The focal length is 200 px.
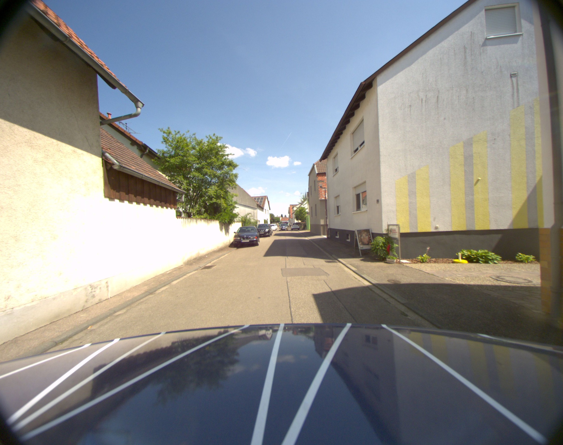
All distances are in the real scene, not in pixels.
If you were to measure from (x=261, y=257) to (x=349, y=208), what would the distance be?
5818 mm

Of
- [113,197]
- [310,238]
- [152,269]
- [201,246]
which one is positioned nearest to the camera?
[113,197]

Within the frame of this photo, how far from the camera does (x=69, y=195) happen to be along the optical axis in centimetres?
370

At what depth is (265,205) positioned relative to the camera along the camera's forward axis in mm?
51905

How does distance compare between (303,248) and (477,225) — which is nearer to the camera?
(477,225)

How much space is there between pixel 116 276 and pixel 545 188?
8.17 meters

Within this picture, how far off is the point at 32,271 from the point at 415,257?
32.8ft

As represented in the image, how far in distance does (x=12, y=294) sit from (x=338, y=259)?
28.7 ft

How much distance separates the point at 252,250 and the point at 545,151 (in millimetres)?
11504

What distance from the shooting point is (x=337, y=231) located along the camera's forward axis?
14150 millimetres

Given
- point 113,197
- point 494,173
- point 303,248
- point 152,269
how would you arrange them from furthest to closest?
point 303,248
point 494,173
point 152,269
point 113,197

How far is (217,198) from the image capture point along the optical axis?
1290 cm

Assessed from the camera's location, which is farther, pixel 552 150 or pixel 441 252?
pixel 441 252

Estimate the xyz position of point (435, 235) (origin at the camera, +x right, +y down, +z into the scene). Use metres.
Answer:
(5.67, 0.40, 7.32)

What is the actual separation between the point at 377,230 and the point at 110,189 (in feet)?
28.3

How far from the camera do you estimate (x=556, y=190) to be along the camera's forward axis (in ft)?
8.93

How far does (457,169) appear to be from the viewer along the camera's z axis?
23.5 ft

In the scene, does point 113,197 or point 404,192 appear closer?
point 113,197

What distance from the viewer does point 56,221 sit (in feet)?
11.4

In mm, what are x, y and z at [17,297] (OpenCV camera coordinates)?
(-3923, 1068, 2924)

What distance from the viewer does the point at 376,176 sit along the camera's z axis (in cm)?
792

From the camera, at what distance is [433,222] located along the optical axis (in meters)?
7.32

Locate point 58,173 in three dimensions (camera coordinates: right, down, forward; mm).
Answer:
(-4034, -920, 3562)
